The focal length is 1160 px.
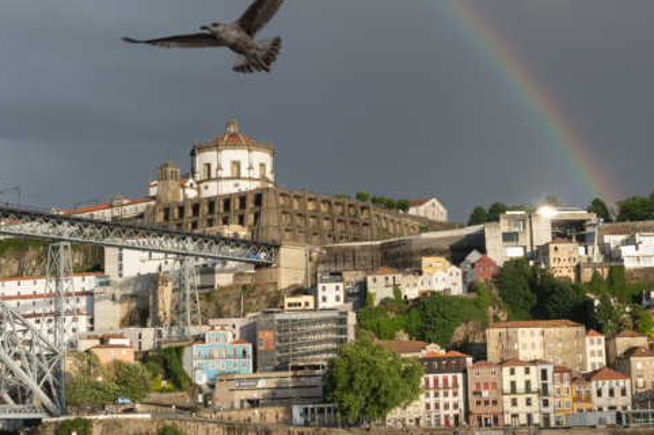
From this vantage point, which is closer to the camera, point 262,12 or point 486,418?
point 262,12

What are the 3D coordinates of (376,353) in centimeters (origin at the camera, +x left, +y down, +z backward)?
(-301, 829, -7062)

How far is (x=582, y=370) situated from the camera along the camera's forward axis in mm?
79519

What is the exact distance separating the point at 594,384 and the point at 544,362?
12.2 ft

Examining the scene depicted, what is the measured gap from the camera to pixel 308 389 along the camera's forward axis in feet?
250

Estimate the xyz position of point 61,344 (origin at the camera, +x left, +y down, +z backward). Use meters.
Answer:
(15.78, 7.58, -67.74)

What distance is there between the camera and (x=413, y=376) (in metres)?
71.3

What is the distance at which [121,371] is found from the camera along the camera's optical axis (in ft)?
234

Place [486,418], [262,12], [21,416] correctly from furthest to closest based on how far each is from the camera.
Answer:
[486,418]
[21,416]
[262,12]

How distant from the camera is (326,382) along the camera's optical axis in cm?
7113

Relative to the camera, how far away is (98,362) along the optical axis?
71.4 metres

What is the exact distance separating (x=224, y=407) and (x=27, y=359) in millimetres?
16277

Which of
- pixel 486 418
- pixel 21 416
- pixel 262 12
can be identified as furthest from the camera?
pixel 486 418

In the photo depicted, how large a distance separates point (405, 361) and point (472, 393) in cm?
512

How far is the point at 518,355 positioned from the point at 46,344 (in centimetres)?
3212

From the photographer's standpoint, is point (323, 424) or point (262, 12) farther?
point (323, 424)

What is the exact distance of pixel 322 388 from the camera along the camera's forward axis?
248 feet

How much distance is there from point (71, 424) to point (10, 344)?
5.99 metres

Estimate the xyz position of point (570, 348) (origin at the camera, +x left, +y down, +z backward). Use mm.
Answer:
(-16582, 9015, -79912)

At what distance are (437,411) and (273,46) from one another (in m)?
67.3

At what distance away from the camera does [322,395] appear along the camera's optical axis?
75.6 metres

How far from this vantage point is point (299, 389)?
7622cm

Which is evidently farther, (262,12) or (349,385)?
(349,385)
